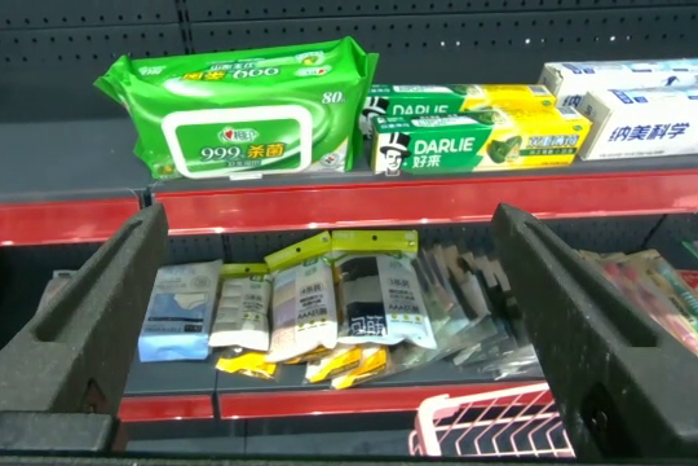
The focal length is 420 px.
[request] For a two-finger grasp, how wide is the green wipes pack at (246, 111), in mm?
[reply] 101mm.
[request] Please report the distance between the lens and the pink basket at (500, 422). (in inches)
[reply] 31.5in.
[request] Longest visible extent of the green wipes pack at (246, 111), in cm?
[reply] 18.0cm.
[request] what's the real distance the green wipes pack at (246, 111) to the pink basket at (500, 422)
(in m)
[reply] 0.786m.
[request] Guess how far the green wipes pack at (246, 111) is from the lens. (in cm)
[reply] 32.3cm.
